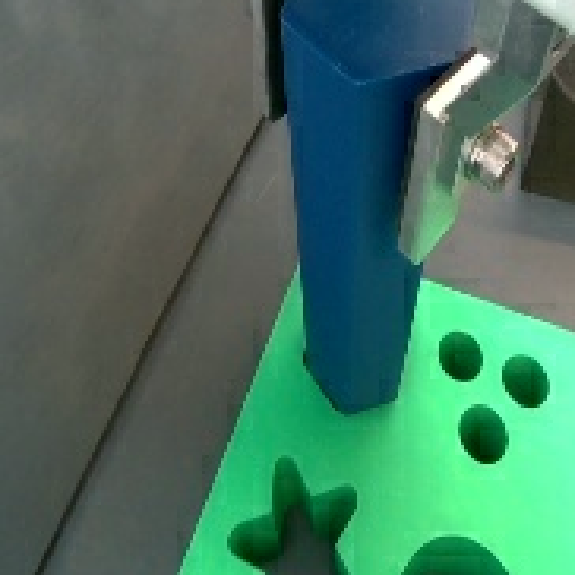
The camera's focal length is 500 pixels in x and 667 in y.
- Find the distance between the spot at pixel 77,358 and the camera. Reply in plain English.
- 28.8 cm, roughly.
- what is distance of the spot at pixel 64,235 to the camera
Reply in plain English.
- Depth: 29.3 cm.
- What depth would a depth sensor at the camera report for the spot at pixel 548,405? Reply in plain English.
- Roughly 22.7 cm from the viewpoint.
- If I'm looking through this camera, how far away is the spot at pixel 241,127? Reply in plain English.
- It's roughly 39.0 cm from the lens.
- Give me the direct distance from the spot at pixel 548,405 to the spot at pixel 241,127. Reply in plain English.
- About 26.5 cm.
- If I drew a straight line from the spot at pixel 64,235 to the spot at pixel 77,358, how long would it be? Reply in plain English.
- I'd say 5.4 cm.
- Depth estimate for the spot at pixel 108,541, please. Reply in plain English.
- 27.0 cm or so.
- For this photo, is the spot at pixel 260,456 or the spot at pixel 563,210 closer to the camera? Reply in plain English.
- The spot at pixel 260,456 sits closer.
